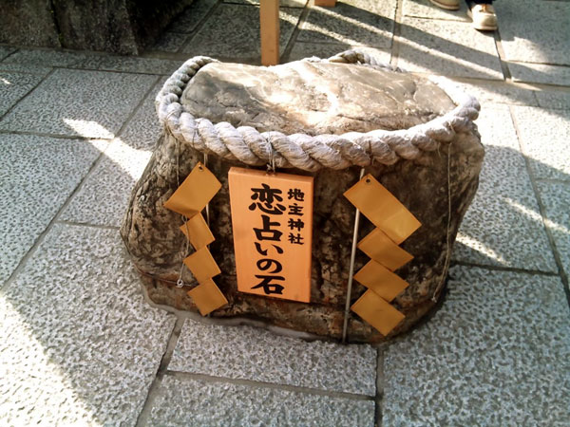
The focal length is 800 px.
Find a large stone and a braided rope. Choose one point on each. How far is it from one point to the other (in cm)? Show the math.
Large stone: at (332, 210), depth ≈ 134.1 cm
Braided rope: at (309, 144), depth ≈ 123.7 cm
Offset in the image plane ≈ 10.9 cm
Depth offset = 134.1 − 123.7 = 10.4 cm
Total distance = √(offset in the image plane² + depth offset²) = √(10.9² + 10.4²) = 15.1 cm
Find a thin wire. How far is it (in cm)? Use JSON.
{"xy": [351, 272], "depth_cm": 137.4}
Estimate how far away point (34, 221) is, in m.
1.705
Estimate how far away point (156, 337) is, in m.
1.446
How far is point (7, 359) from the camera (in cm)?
140.5
